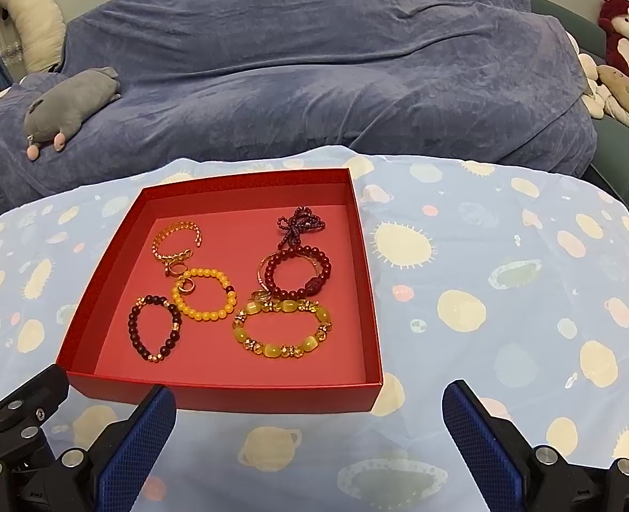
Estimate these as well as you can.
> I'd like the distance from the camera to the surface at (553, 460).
52 millimetres.
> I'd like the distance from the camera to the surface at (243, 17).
984 millimetres.
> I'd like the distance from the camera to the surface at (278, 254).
317 millimetres.
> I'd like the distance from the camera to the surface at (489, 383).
220 millimetres.
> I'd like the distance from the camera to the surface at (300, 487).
177 millimetres.
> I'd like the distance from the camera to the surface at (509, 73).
878 millimetres.
